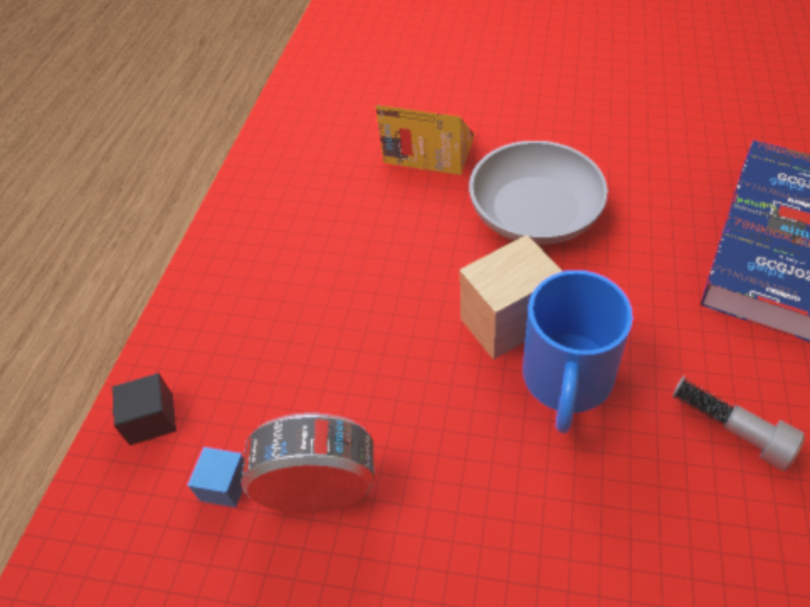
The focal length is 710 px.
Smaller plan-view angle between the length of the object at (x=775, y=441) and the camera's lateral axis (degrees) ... 39
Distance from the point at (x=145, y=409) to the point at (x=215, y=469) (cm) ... 7.3
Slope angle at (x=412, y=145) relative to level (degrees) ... 90
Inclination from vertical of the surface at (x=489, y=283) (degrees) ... 90
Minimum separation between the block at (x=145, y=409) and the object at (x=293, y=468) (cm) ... 7.9
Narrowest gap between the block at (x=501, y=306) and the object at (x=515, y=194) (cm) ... 2.8
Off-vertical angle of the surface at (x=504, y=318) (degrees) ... 1
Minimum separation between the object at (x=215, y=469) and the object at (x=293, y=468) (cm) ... 1.2
